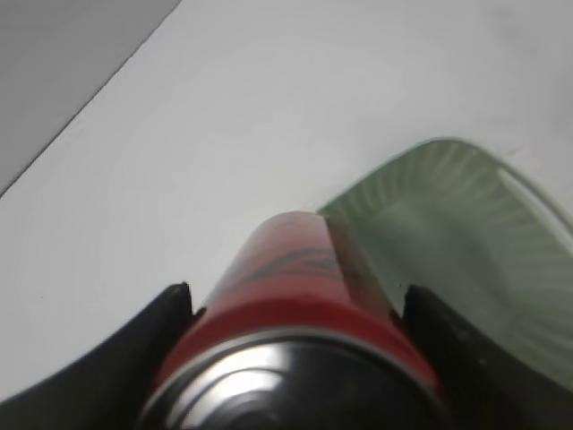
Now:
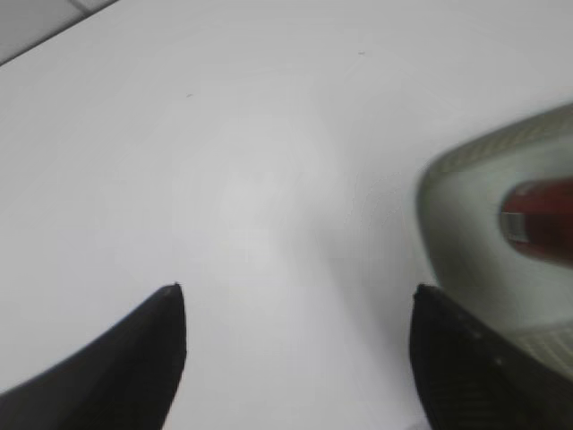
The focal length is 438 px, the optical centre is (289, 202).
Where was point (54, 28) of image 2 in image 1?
out of view
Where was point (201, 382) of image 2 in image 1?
out of view
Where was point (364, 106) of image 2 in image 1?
[159, 239]
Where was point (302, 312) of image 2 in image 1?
out of view
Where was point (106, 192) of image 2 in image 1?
out of view
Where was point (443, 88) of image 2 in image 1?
[218, 200]
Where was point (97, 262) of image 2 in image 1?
out of view
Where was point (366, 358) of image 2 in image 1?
out of view
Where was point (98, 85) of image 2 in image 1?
out of view
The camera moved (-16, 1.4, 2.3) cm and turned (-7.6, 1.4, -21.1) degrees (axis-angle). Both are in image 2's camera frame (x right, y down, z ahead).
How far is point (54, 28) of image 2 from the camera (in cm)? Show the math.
Match in image 1: out of view, so can't triangulate
Estimated depth: about 34.2 cm
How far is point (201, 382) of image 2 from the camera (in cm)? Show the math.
Match in image 1: out of view, so can't triangulate
Estimated depth: about 32.3 cm
